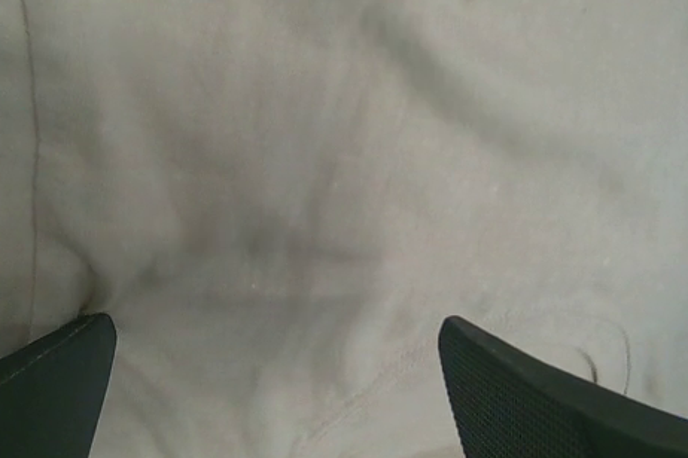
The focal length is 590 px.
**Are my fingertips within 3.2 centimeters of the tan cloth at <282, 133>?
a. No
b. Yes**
a. No

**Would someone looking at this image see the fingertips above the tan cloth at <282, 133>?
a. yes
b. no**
b. no

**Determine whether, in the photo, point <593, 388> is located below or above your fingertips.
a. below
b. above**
a. below

